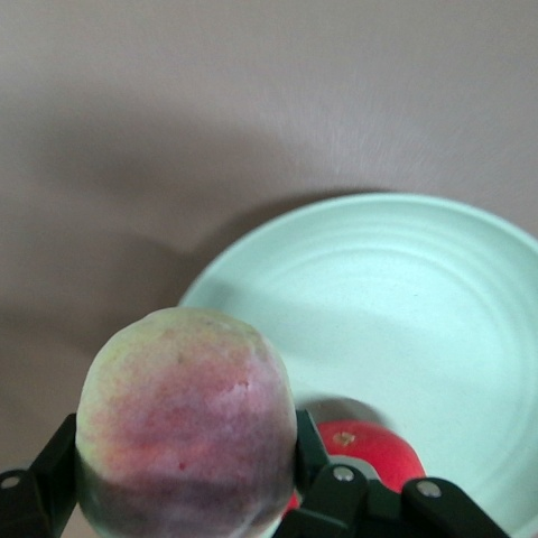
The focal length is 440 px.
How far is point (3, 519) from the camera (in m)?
0.09
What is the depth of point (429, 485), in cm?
10.2
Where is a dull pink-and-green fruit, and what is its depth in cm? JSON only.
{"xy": [186, 430], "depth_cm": 11.3}
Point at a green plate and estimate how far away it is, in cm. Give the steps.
Pixel: (418, 314)
Edge pixels: (365, 417), (489, 214)
Size in pixels = √((489 − 365)² + (417 − 214)²) = 238 px
True size ≈ 12.5 cm
Distance from the camera = focal length × true size / size in pixels = 440 × 12.5 / 238 = 23.1 cm
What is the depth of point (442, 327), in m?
0.23
